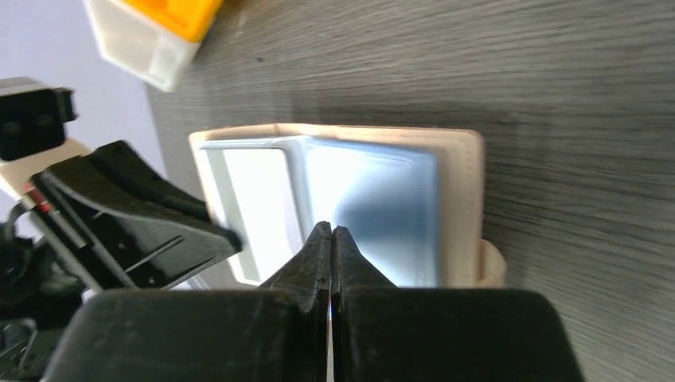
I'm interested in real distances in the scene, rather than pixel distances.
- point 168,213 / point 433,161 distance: 6.5 in.
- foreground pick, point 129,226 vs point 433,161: Point 433,161.
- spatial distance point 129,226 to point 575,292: 9.4 in.
